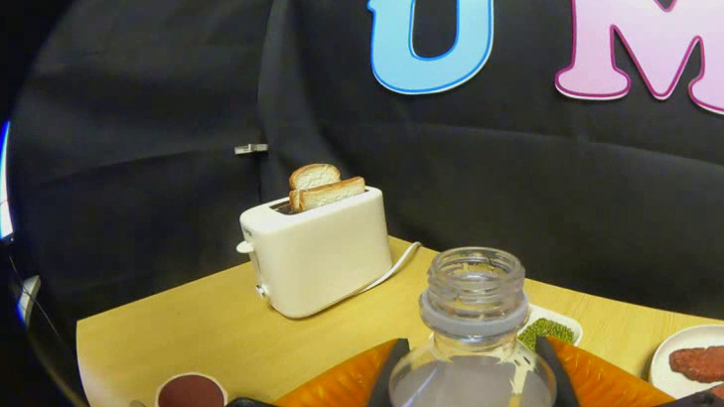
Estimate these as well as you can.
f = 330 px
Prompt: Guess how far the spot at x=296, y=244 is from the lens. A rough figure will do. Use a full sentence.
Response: Seen from the camera, the spot at x=296, y=244 lies at a depth of 42 cm.

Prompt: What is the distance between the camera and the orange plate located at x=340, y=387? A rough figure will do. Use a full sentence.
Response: The distance between the lens and the orange plate located at x=340, y=387 is 10 cm.

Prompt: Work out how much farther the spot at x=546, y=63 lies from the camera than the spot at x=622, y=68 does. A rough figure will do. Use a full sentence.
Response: Depth-wise, the spot at x=546, y=63 exceeds the spot at x=622, y=68 by 8 cm.

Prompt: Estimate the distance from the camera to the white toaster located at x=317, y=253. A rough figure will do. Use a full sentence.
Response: The depth of the white toaster located at x=317, y=253 is 44 cm.

